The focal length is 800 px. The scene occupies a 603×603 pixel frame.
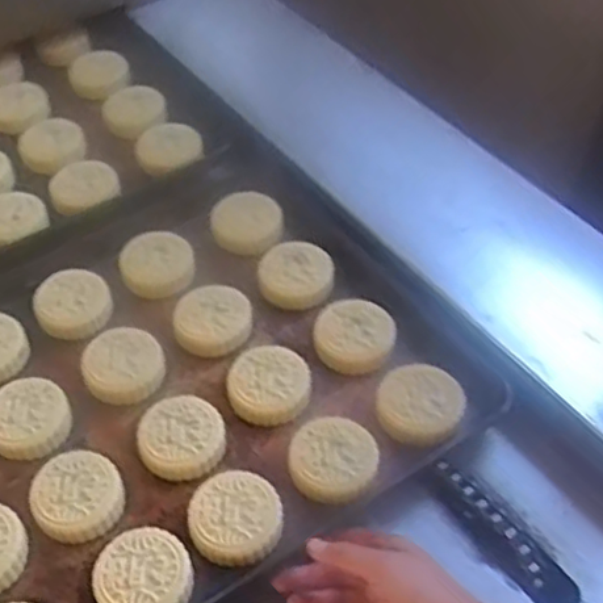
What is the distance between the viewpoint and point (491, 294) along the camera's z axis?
0.730 m

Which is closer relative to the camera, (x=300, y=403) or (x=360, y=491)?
(x=360, y=491)

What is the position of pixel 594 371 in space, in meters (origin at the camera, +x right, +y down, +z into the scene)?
(0.246, 0.060, 0.680)

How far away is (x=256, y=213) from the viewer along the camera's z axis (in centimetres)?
81.5

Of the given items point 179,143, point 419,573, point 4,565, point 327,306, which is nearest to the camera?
point 419,573

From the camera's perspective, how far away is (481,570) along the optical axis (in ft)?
2.010

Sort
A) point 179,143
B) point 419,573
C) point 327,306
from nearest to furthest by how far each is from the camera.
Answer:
point 419,573 < point 327,306 < point 179,143

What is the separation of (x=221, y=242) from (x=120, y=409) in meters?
0.207

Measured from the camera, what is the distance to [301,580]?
0.577m

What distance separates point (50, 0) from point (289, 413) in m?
0.640

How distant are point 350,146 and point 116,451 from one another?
468 mm

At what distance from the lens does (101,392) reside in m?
0.696

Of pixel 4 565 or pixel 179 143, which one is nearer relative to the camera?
pixel 4 565

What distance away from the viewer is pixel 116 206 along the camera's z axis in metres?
0.856

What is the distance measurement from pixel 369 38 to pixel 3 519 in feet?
4.824

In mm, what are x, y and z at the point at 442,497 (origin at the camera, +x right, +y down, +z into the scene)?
(117, 164, 658)

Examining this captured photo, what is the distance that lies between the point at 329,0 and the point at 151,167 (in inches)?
43.12

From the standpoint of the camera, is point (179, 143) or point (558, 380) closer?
point (558, 380)

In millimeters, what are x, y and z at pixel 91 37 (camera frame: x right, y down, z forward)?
(-272, -337, 1058)

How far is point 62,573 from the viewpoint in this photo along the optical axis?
588 millimetres

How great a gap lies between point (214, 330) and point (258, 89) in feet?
1.288

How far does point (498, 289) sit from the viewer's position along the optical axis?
0.733 m

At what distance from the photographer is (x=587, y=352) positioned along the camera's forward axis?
2.267ft
